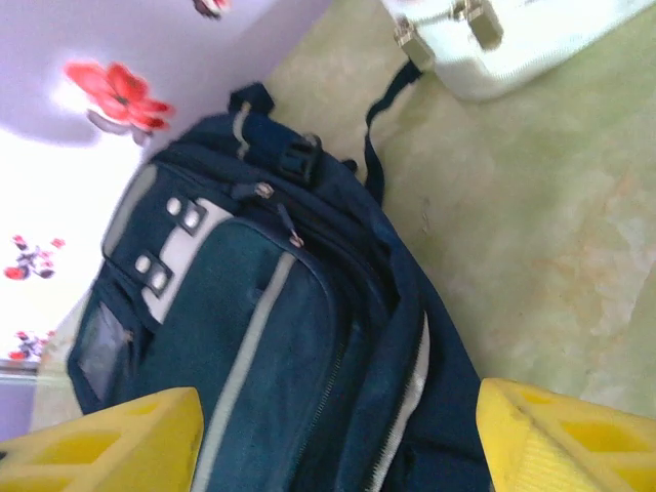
The depth of the spot at (438, 165) is 28.3 centimeters.
The distance from the camera to the spot at (19, 392) is 75.3 centimeters.
The distance from the camera to the spot at (74, 111) minus the distance to the spot at (179, 207) comes out to 10.2 centimeters.
The scene depth at the spot at (198, 259) is 30.5 centimeters.
